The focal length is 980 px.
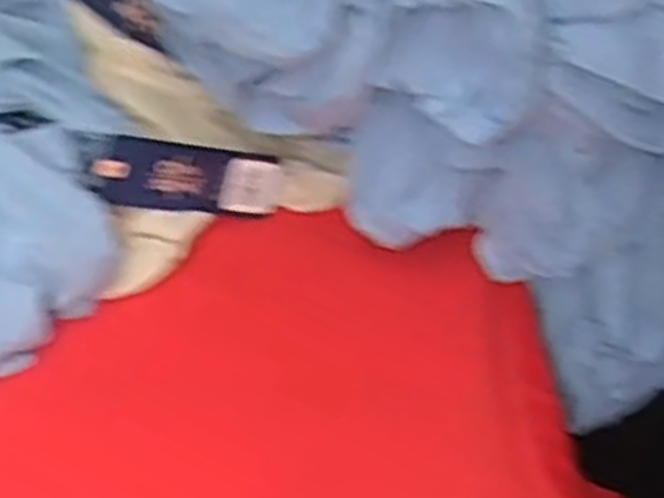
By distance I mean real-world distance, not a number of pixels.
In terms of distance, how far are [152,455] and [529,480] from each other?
0.675 feet

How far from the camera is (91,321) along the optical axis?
593 mm

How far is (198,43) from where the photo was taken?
0.579m

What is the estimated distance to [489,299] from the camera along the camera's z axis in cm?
61.3

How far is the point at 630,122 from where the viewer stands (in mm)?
533

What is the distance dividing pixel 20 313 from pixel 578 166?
1.069ft

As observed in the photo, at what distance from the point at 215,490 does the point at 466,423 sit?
14.6 centimetres

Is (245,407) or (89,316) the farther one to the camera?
(89,316)

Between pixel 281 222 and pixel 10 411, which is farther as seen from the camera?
pixel 281 222

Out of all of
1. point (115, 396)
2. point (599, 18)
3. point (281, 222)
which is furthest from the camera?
point (281, 222)

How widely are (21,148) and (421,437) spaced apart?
0.279 m

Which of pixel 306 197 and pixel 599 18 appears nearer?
pixel 599 18

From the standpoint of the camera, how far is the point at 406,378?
55.7cm

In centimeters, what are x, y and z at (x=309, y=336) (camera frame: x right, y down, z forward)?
(-1.4, 5.2, 57.1)

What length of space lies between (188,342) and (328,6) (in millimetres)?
202

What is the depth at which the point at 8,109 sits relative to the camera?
1.925 feet

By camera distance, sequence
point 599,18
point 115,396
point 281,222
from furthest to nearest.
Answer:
point 281,222 > point 115,396 > point 599,18

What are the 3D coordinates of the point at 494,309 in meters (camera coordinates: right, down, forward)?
(0.100, 0.038, 0.611)

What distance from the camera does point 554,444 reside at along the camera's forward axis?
553mm

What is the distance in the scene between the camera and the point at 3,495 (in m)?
0.506

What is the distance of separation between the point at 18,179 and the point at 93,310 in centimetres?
9.7

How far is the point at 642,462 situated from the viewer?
87.3 cm

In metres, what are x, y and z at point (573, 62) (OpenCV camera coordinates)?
(0.120, -0.091, 0.504)
